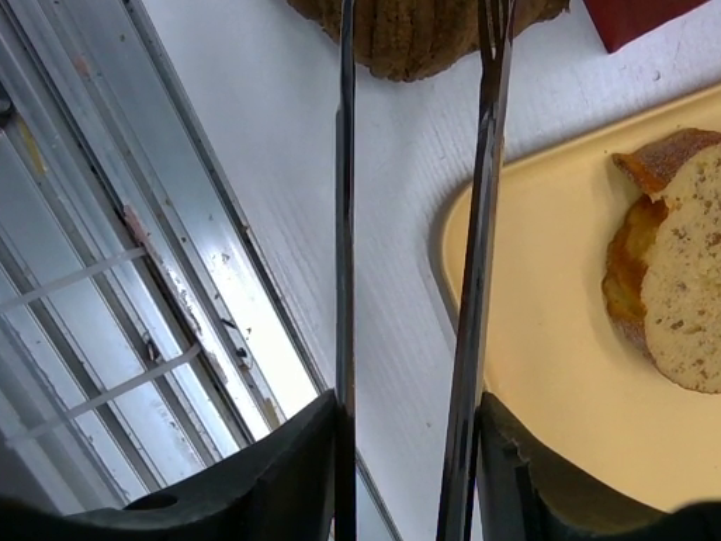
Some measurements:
Question: Does the distance from the fingertips to the brown ridged croissant located at (419, 25), in a straight line, come to more than 3 inches?
Answer: Yes

Question: If the robot's other arm moved the flat yellow tray located at (544, 392) into line with this gripper, toward which side of the image would it move it?
Answer: Left

Question: In the photo, compared with the flat yellow tray located at (544, 392), is the brown ridged croissant located at (419, 25) down or up?
Answer: Up

